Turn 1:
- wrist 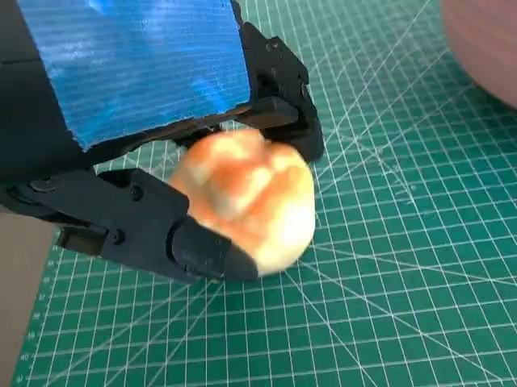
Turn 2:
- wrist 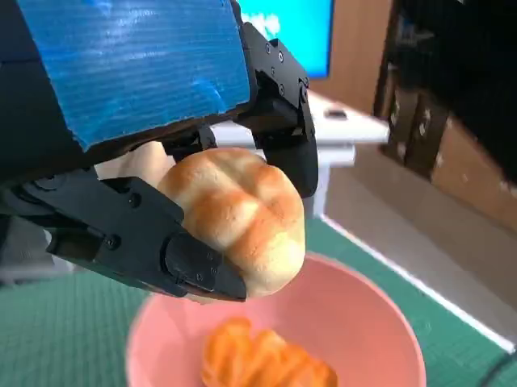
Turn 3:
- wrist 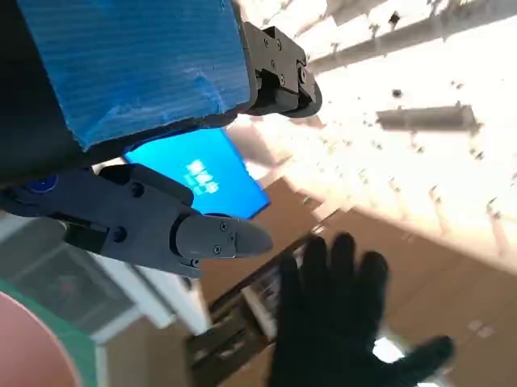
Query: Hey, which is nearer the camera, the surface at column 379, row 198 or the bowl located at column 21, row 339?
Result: It looks like the bowl located at column 21, row 339 is nearer.
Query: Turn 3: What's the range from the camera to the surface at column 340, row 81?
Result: About 354.0 centimetres from the camera.
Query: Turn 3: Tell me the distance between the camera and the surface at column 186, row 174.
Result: Roughly 112.0 centimetres from the viewpoint.
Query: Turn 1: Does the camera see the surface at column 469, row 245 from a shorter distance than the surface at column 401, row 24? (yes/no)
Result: Yes
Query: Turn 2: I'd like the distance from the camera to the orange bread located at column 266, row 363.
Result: I'd estimate 22.5 centimetres.
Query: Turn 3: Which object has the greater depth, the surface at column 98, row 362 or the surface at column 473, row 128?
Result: The farther one is the surface at column 473, row 128.
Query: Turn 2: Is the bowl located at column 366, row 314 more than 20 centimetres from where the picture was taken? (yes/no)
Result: Yes
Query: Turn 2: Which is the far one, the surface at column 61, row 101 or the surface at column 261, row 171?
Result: The surface at column 261, row 171 sits farther back.
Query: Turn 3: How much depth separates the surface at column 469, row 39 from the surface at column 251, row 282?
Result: About 152.5 centimetres.
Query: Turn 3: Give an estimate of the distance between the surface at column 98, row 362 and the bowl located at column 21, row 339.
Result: About 26.5 centimetres, straight-line.
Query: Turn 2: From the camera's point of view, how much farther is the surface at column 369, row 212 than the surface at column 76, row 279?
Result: Just about 176.0 centimetres.
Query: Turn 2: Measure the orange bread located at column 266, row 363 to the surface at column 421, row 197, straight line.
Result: 252.6 centimetres
